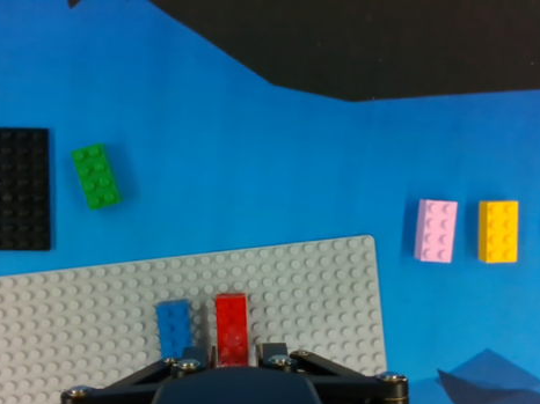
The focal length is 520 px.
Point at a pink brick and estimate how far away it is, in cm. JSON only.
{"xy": [437, 212], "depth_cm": 27.5}
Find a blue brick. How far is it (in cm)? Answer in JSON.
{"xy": [174, 328], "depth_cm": 27.1}
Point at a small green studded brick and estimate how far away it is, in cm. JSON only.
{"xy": [89, 156], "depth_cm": 26.9}
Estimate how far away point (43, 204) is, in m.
0.274
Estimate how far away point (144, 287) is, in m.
0.282
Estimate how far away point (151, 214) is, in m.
0.280
